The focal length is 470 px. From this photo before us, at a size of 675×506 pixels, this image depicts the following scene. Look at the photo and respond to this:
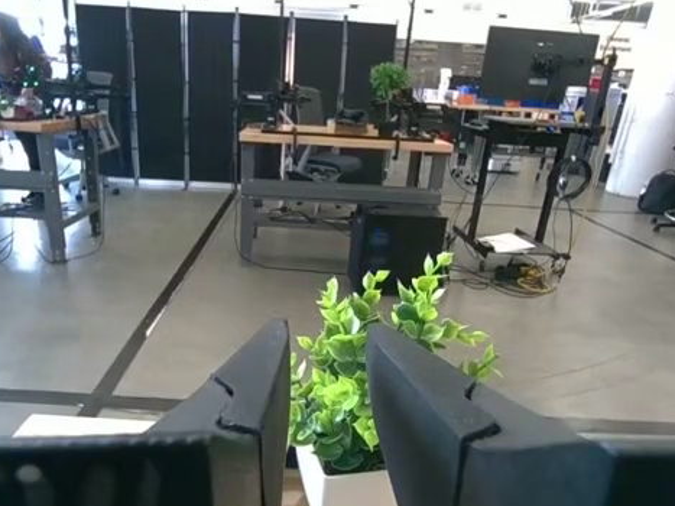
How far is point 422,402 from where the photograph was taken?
0.243 ft

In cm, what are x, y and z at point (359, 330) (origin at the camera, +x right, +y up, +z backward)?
(1.3, -4.7, -29.0)

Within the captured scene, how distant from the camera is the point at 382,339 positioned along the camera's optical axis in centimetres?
9.7

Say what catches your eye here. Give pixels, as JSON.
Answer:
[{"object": "small plant", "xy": [337, 389]}]

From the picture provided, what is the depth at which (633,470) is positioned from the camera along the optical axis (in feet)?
0.13

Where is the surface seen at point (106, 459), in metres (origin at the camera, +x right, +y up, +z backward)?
(-0.018, -0.016, -0.034)

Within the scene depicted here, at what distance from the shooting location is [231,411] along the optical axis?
0.206 ft

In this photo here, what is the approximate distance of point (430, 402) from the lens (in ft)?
0.24

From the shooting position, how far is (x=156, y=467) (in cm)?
3.4

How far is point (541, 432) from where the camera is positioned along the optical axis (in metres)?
0.06

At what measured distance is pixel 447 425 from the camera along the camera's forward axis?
67 mm
